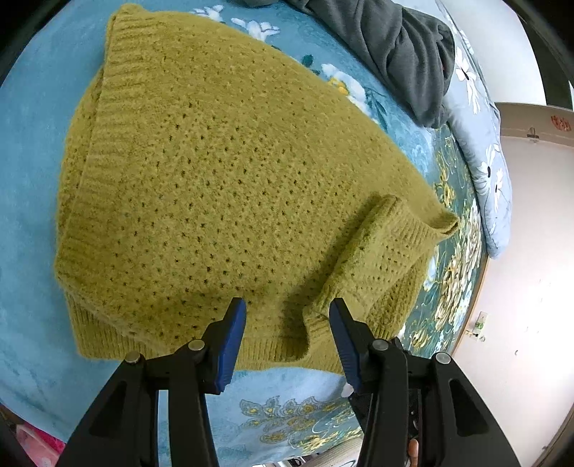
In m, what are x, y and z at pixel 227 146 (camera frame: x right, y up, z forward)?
(-0.039, 0.065, 0.133)

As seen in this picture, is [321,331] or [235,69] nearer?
[235,69]

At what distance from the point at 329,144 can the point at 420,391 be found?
0.180 meters

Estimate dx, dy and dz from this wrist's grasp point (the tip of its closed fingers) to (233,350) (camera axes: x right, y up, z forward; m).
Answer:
(-0.023, -0.012, -0.042)

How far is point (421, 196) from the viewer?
239 mm

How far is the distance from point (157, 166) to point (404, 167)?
24.2 centimetres

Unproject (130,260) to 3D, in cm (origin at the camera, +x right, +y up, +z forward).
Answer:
(-9.9, -1.1, 11.5)

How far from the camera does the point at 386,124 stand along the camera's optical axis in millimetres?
230

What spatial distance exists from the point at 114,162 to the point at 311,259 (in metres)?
0.163

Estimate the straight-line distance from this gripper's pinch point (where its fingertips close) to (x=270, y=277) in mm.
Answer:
37

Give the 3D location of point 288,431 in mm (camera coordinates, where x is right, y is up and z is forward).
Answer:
(5, -282, 242)

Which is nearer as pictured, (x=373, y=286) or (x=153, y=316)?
(x=153, y=316)

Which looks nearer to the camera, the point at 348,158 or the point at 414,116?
the point at 348,158

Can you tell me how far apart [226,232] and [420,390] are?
0.141 m

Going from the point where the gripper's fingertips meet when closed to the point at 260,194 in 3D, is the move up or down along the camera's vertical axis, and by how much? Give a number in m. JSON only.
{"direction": "up", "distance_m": 0.069}

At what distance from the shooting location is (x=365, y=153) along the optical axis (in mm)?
187

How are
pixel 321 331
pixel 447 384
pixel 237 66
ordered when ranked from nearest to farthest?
pixel 447 384
pixel 237 66
pixel 321 331

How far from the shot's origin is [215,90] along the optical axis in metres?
0.118

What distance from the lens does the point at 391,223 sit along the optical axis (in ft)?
0.609

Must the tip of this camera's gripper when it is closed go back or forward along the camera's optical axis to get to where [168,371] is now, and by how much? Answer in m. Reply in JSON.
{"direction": "back", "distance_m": 0.068}

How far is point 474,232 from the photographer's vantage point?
1.707 feet

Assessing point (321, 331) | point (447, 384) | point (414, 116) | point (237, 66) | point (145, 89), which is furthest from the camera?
point (414, 116)

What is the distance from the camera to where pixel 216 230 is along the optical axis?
0.140 meters

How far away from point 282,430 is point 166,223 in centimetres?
31.2

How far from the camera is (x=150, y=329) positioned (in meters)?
0.123

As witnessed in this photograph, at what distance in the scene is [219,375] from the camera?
0.064m

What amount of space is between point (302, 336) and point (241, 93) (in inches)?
8.04
